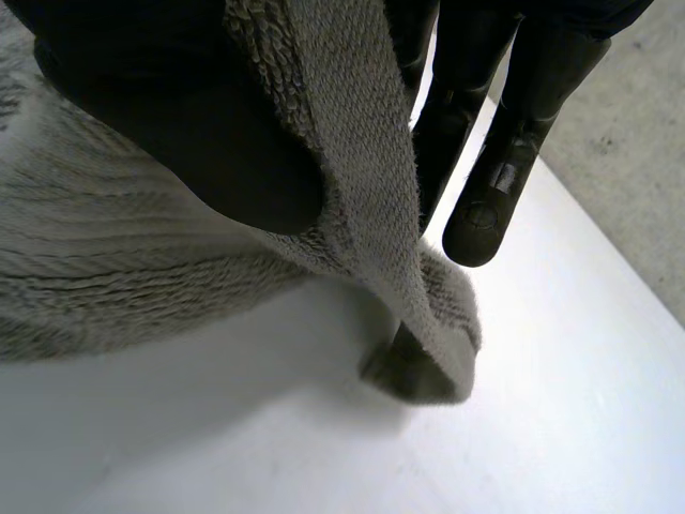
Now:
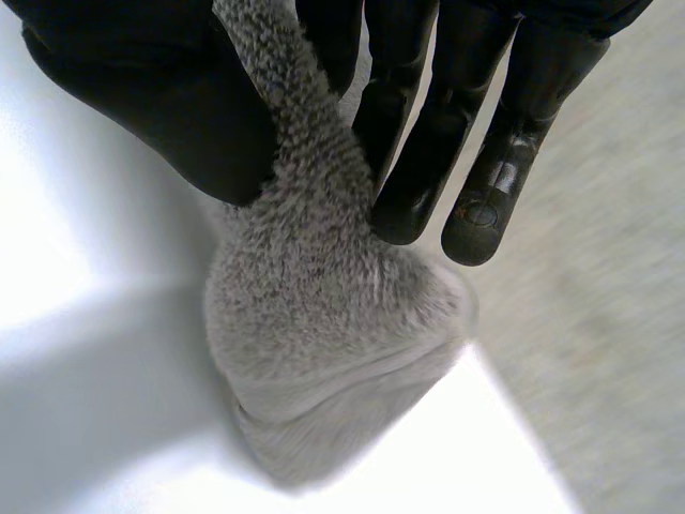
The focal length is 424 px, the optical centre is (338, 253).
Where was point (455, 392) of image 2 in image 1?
[616, 297]
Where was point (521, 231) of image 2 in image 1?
[679, 121]
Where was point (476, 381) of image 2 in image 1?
[633, 290]
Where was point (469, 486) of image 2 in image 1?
[651, 384]
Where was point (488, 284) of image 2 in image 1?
[637, 187]
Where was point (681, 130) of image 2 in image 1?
out of view
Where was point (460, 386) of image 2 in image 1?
[620, 292]
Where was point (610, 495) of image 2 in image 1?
out of view
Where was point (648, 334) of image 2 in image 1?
out of view
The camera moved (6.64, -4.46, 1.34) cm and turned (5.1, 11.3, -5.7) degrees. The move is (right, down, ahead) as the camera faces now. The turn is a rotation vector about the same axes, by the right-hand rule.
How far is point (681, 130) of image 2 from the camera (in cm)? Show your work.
Match in image 1: out of view, so can't triangulate
Depth by eye ≈ 48.6 cm
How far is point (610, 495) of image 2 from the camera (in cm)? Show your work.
Match in image 1: out of view, so can't triangulate
Depth by eye ≈ 56.0 cm
